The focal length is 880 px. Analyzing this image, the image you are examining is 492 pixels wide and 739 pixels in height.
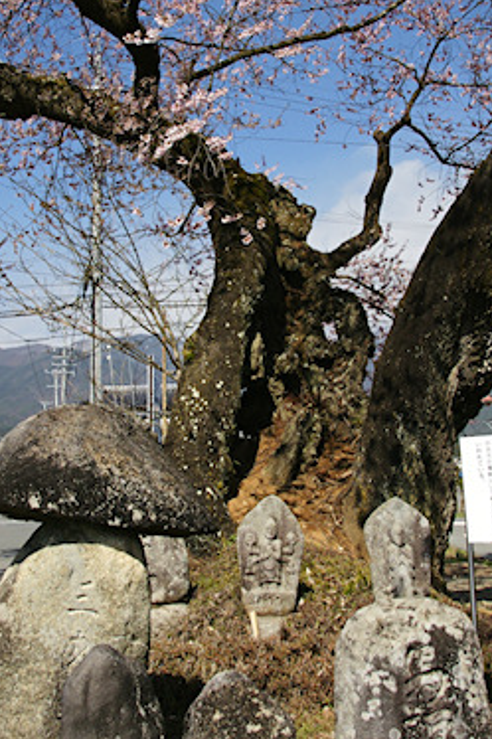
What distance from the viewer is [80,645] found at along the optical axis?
4.62 metres

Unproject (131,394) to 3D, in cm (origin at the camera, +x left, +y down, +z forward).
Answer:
(293, 60, 2282)

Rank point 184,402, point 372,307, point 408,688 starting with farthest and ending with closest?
1. point 372,307
2. point 184,402
3. point 408,688

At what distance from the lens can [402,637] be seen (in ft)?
11.6

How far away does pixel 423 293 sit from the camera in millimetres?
8398

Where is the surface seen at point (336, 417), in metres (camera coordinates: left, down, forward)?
(-1.12, 0.58, 10.79)

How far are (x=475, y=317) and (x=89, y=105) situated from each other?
512 cm

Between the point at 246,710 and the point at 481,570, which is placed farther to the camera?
the point at 481,570

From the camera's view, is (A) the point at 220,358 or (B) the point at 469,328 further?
(A) the point at 220,358

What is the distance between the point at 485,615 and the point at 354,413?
10.3 feet

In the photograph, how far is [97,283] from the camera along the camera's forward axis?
1303 cm

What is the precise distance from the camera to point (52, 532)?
4.86 meters

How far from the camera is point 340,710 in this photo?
364cm

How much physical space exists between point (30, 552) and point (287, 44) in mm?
7189

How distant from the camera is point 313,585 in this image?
27.6ft

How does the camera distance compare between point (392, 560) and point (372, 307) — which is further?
point (372, 307)

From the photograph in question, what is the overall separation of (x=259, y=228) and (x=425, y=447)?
3.57 metres

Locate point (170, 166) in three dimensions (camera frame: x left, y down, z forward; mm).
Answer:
(881, -2388, 10213)

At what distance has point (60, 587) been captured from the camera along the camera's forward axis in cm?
468

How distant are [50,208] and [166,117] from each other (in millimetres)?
3235

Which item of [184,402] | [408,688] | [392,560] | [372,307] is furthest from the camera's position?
[372,307]

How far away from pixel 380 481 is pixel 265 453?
2.17m

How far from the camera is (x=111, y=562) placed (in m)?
4.76
